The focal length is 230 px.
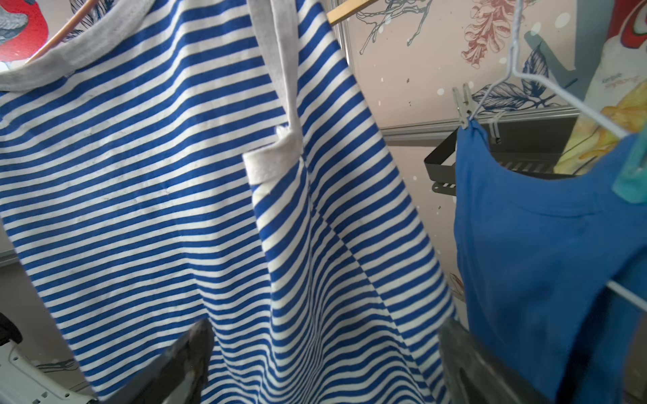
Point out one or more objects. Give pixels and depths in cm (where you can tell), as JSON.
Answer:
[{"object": "grey clothespin", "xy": [462, 104], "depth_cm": 31.3}, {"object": "white wire hanger", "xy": [559, 91]}]

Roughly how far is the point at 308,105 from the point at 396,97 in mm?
596

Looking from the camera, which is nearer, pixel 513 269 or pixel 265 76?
pixel 265 76

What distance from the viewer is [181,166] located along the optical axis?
157mm

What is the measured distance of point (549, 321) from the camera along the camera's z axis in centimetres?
16.2

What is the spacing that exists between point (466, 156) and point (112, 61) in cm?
37.6

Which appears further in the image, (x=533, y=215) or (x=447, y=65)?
(x=447, y=65)

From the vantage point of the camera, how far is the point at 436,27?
0.50m

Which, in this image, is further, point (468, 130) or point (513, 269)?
point (468, 130)

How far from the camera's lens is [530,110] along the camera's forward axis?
363 mm

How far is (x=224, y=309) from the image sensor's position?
179 mm

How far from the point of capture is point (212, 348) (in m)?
0.09

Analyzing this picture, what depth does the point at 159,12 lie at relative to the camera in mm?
137

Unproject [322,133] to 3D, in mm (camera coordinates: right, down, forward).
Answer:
(-1, -37, 136)

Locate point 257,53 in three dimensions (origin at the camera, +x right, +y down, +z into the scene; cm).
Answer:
(-3.9, -7.9, 13.1)

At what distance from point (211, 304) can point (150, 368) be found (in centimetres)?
12.2

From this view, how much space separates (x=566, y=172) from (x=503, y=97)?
23.3cm

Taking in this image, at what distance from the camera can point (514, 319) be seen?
20.7 cm
